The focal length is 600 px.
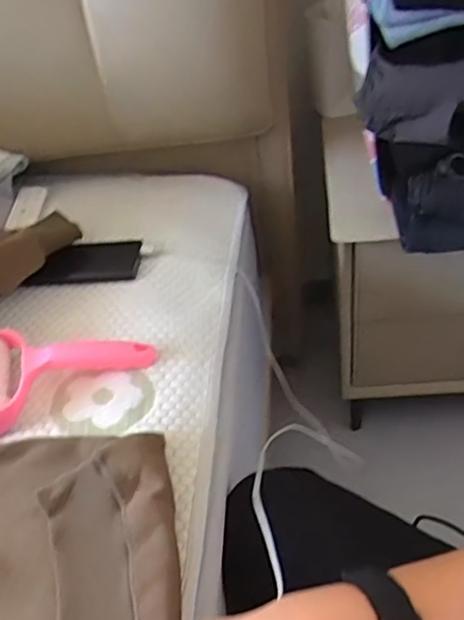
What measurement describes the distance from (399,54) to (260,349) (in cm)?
33.8

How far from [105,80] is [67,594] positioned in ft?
2.028

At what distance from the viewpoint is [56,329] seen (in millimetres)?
694

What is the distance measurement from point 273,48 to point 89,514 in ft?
2.394

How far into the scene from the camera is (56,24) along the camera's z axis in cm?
77.6

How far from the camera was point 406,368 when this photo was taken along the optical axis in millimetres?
969

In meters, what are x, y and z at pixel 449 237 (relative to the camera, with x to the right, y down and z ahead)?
(0.252, -0.075, 0.712)

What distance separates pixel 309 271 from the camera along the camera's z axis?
1.286 meters

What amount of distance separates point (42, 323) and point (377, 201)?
431mm

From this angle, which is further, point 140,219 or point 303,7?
point 303,7

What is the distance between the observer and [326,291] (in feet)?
4.320

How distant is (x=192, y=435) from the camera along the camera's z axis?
56.8cm

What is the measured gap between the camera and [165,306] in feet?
2.273

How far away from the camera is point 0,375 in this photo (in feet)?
1.975

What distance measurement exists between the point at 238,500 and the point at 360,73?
1.610 ft

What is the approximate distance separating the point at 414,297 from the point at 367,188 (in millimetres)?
178

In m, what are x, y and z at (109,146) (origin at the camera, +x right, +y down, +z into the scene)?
(-0.164, -0.205, 0.889)

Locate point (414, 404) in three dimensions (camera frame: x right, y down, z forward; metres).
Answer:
(0.344, 0.183, 1.094)

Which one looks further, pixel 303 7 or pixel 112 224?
pixel 303 7

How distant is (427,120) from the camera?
0.641m
